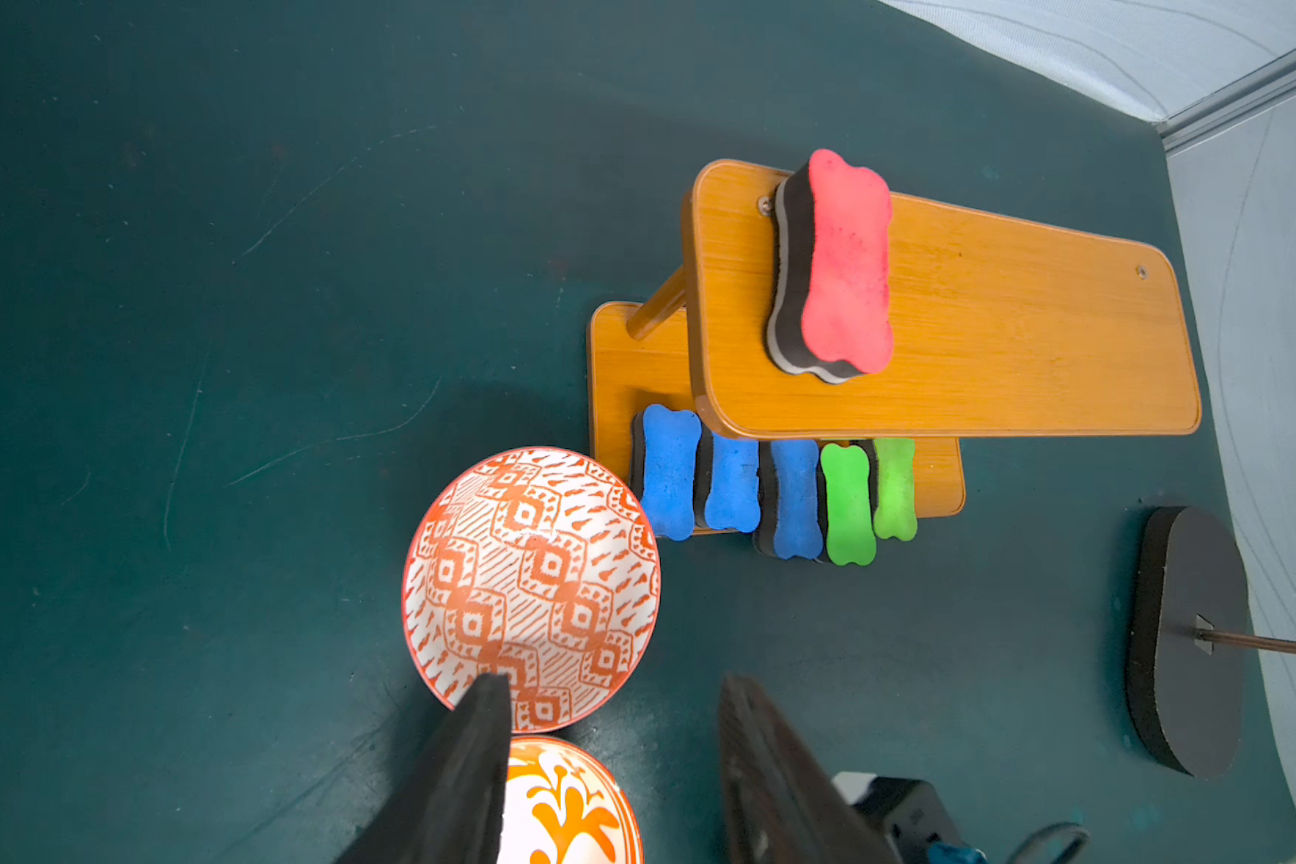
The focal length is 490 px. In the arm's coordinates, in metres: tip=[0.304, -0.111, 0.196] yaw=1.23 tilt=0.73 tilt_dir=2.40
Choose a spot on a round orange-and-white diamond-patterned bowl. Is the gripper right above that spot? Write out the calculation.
Round orange-and-white diamond-patterned bowl: pixel (529, 587)
Spot straight below the gripper: (508, 594)
Gap right in the image ≈ 0.011 m
Gap up in the image ≈ 0.002 m
Image right, in the arm's axes = (cos(yaw), sin(yaw)) = (cos(1.23), sin(1.23)) = (0.334, 0.942)
Image up, in the arm's axes = (-sin(yaw), cos(yaw)) = (-0.942, 0.334)
Move = gap right · image right + gap up · image up = 0.011 · (0.334, 0.942) + 0.002 · (-0.942, 0.334) = (0.002, 0.011) m
New position = tip + move = (0.304, -0.111) + (0.002, 0.011) = (0.306, -0.100) m
Length of the move = √(0.002² + 0.011²) = 0.011 m
Lined up (within 0.02 m)? 0.011 < 0.02, so yes
